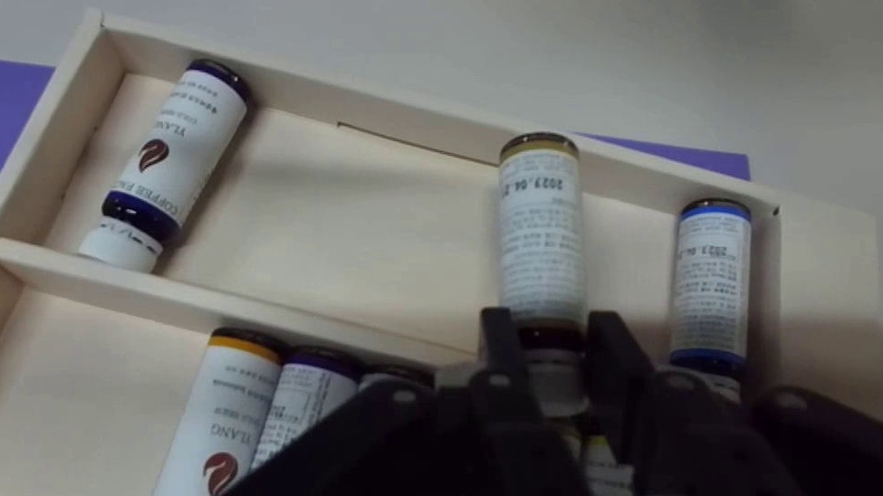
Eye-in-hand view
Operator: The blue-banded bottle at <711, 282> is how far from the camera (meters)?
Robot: 0.225
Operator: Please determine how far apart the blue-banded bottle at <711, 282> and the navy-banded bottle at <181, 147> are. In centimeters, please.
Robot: 18.1
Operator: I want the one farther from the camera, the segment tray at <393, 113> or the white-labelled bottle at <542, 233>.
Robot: segment tray
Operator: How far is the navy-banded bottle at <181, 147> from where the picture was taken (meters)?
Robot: 0.214
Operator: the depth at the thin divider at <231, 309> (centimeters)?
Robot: 19.8
